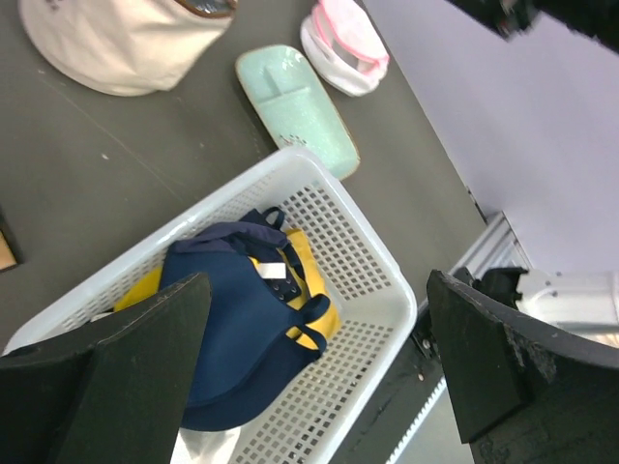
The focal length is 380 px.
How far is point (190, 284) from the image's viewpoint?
129 millimetres

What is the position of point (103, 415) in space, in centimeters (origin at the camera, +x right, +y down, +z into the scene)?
(-4.4, 3.8, 7.7)

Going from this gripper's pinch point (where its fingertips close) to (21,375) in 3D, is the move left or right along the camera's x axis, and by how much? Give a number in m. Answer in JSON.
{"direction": "left", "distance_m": 0.045}

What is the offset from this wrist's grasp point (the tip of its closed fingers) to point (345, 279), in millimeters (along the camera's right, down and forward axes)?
(40, 43, 352)

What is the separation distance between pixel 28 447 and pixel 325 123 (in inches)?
22.41

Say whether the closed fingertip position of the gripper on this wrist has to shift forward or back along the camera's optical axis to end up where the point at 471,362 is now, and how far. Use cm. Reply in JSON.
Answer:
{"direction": "back", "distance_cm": 4.4}

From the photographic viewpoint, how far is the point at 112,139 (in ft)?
1.384

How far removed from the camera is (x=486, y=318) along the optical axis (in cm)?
9.6

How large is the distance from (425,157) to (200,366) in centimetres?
57.6

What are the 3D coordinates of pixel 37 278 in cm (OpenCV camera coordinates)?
(-26.3, 4.4, 35.4)

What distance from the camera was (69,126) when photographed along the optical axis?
40.0cm

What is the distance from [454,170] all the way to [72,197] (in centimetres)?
66.9

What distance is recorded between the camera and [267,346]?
0.364 metres

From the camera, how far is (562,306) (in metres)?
0.479

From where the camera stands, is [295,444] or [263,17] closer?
[295,444]

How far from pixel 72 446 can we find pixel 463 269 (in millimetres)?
714

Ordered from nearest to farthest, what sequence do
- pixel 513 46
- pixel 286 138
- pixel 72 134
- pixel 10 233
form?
pixel 10 233 → pixel 72 134 → pixel 286 138 → pixel 513 46

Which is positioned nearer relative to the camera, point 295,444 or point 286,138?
point 295,444

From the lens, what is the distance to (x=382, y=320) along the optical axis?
475 mm

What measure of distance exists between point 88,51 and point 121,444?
0.405 m

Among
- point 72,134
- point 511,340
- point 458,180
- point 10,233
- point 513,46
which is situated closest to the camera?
point 511,340

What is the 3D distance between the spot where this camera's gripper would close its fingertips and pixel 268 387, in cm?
23.8

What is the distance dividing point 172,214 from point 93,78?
16.3 centimetres

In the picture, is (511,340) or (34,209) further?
(34,209)

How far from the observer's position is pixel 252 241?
42.0 centimetres

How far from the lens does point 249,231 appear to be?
410mm

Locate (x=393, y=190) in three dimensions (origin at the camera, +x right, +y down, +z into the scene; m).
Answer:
(0.137, -0.073, 0.657)
